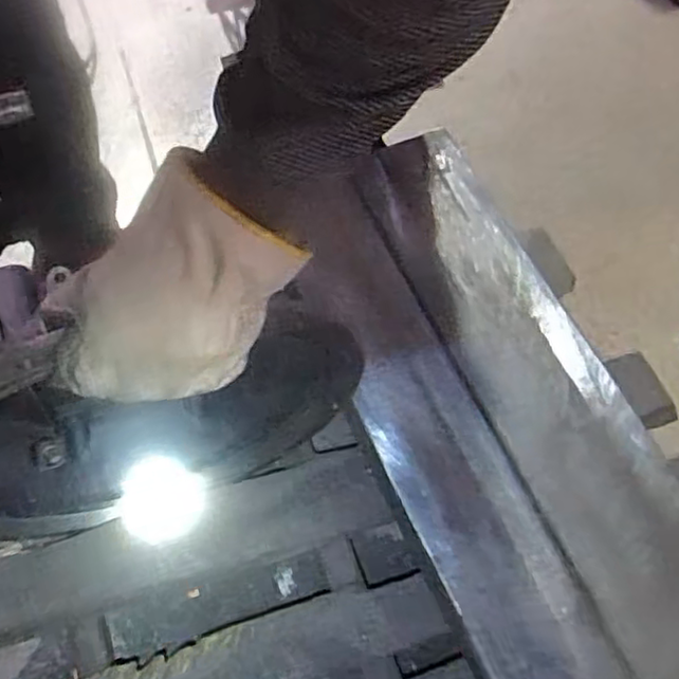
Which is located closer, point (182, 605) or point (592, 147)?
point (182, 605)

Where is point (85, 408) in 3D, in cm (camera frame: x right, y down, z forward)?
(-26.3, 6.9, 69.5)

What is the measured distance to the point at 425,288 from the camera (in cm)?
78.7

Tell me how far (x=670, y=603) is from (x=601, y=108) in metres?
0.72

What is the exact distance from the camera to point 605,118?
1.09 metres

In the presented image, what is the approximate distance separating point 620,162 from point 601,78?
139 mm

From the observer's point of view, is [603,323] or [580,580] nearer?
[580,580]

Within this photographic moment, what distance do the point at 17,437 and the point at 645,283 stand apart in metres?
0.82

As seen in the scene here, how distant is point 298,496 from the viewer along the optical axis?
0.72 m

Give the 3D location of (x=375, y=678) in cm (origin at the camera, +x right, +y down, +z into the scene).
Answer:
(2.8, 31.4, 69.2)

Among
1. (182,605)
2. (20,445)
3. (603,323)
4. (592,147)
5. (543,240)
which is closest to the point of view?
(20,445)

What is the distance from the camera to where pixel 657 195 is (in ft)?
3.50

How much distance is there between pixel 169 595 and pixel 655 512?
0.49 metres

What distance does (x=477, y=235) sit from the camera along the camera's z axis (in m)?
0.81

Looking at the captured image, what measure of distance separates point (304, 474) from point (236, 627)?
0.16 meters

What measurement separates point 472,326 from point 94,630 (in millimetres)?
497

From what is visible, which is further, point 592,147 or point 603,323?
point 592,147

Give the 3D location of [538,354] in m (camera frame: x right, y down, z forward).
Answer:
(0.202, 0.012, 0.770)

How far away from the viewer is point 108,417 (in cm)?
71.1

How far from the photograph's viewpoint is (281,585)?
76.7 cm

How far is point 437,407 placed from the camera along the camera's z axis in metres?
0.74

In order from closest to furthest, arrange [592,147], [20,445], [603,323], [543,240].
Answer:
[20,445]
[543,240]
[603,323]
[592,147]

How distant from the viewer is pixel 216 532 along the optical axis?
27.78 inches
